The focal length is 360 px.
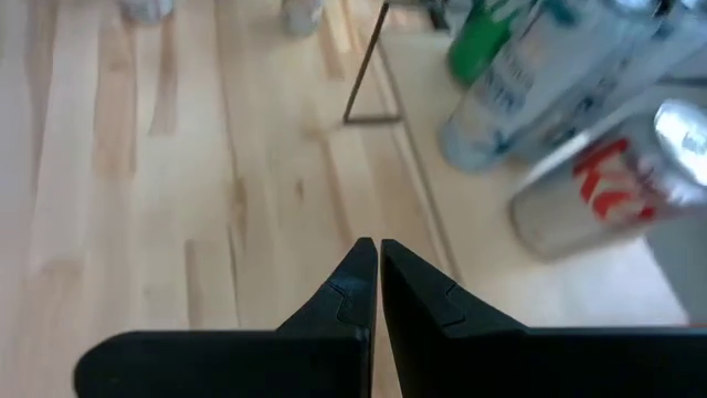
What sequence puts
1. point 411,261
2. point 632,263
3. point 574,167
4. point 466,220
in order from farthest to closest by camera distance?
point 632,263 > point 466,220 > point 574,167 > point 411,261

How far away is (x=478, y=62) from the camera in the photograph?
0.314 metres

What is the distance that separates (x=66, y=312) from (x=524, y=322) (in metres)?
0.381

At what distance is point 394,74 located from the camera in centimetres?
33.1

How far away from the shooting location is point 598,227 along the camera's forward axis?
22.6 centimetres

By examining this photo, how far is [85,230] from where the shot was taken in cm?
34.6

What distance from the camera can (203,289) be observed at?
350mm

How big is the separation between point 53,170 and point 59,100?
9.0cm

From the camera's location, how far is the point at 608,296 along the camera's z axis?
0.927 ft

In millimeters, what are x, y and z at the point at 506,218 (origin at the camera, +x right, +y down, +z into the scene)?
(126, 18, 292)

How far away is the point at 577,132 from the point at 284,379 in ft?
1.011

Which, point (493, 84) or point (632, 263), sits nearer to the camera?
point (493, 84)

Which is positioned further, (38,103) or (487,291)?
(38,103)

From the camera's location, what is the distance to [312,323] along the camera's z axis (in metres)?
0.060

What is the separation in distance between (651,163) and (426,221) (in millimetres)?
266

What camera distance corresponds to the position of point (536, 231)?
268mm

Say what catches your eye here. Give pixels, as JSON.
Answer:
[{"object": "thin black shelf leg", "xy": [365, 66]}]

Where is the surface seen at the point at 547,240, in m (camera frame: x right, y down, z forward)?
(0.145, 0.033, 0.264)
